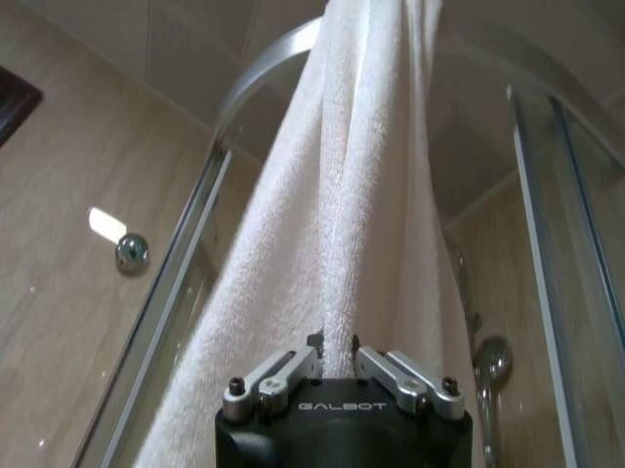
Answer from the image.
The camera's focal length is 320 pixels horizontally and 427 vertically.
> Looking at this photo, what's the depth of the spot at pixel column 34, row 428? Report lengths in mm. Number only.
724
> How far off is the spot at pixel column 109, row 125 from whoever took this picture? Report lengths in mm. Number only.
1050
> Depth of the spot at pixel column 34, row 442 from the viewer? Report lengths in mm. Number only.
716
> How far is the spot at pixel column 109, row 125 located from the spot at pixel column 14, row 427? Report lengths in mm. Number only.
690
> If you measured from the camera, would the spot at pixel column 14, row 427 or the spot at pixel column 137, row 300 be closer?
spot at pixel column 14, row 427
